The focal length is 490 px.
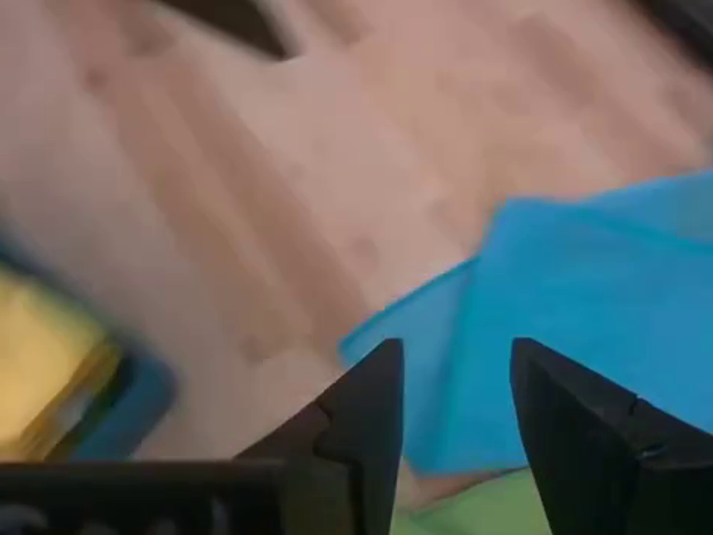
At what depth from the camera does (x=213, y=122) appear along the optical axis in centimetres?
37.7

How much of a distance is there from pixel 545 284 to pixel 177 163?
26.9 cm

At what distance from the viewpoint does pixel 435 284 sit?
31.7 cm

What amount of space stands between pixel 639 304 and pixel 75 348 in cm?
32.7

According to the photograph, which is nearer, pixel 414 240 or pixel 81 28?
pixel 414 240

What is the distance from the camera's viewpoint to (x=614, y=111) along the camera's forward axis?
0.35 meters

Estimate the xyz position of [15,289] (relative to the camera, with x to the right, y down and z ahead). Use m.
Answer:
(-0.184, 0.012, 0.288)

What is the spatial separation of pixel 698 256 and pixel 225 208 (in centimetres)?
32.0

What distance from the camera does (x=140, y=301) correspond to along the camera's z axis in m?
0.34

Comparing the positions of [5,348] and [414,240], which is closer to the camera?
[5,348]

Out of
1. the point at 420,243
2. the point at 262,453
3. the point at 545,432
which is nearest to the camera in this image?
the point at 262,453

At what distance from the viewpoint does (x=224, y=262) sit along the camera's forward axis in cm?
33.8

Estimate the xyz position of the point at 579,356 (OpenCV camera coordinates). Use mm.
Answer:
(138, 55, 291)

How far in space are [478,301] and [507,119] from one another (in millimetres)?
143

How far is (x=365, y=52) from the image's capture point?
385 millimetres

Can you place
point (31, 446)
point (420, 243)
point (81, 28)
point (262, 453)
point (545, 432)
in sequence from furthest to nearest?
point (81, 28) > point (420, 243) > point (31, 446) > point (545, 432) > point (262, 453)

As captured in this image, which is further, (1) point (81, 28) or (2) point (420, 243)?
(1) point (81, 28)

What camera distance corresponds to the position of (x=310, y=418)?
68 millimetres

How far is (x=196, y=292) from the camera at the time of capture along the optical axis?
333 millimetres

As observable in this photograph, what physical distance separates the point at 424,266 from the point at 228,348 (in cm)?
13.4

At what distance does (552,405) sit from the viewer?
8.0 cm

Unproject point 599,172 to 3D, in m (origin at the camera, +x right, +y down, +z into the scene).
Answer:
(0.172, -0.067, 0.333)

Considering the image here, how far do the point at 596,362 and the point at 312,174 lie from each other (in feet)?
0.74
